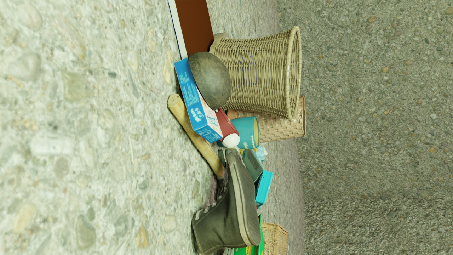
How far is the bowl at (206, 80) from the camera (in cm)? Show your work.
Edges: (197, 52), (220, 107)
Real size ≈ 12.1 cm
Apparent size = √((220 − 197)² + (107 − 52)²) = 60 px
Focal length ≈ 320 px
Depth = focal length × real size / apparent size = 320 × 12.1 / 60 = 64.5 cm
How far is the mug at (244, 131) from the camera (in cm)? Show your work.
Edges: (217, 141), (259, 141)
Real size ≈ 11.3 cm
Apparent size = 259 − 217 = 42 px
Depth = focal length × real size / apparent size = 320 × 11.3 / 42 = 86.1 cm
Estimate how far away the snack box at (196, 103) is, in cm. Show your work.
Edges: (183, 58), (211, 142)
Real size ≈ 17.5 cm
Apparent size = √((211 − 183)² + (142 − 58)²) = 89 px
Depth = focal length × real size / apparent size = 320 × 17.5 / 89 = 62.9 cm
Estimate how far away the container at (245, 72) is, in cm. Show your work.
Edges: (245, 57), (248, 85)
Real size ≈ 9.9 cm
Apparent size = √((248 − 245)² + (85 − 57)²) = 28 px
Depth = focal length × real size / apparent size = 320 × 9.9 / 28 = 113.1 cm
